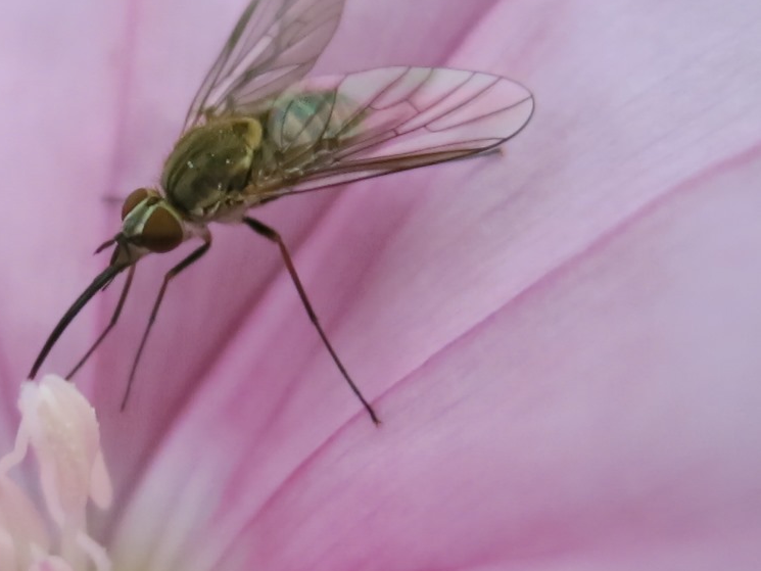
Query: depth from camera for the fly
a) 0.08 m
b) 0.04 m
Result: b) 0.04 m
